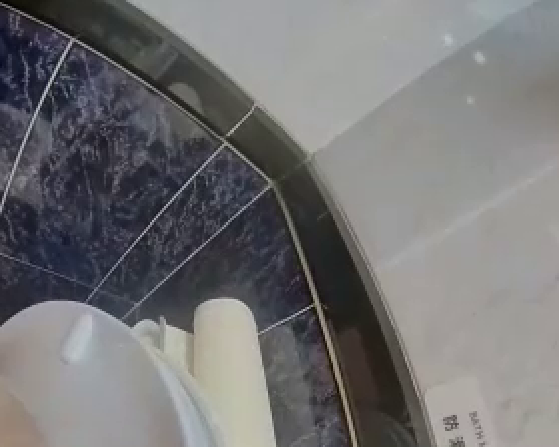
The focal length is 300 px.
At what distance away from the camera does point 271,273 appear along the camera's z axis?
413 millimetres

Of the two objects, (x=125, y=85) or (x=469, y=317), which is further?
(x=125, y=85)

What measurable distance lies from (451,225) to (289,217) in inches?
8.31

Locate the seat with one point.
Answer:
(75, 403)

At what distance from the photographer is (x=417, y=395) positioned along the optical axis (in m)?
0.231

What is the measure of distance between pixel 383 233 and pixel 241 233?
0.766ft

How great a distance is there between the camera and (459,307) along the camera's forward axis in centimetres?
25.7

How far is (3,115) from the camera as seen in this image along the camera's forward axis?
308 mm

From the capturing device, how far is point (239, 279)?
1.466 ft

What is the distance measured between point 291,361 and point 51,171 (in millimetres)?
422

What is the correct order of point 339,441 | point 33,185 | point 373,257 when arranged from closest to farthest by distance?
point 339,441 → point 373,257 → point 33,185

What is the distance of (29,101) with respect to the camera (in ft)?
1.031

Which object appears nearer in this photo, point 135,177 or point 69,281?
point 135,177

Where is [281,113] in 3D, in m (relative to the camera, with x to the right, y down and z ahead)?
(0.006, -0.148, 0.436)

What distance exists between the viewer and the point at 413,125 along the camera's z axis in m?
0.397

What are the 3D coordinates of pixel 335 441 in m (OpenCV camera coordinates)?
(0.065, 0.194, 0.240)

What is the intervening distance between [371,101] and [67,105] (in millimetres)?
393

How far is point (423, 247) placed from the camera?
308 millimetres
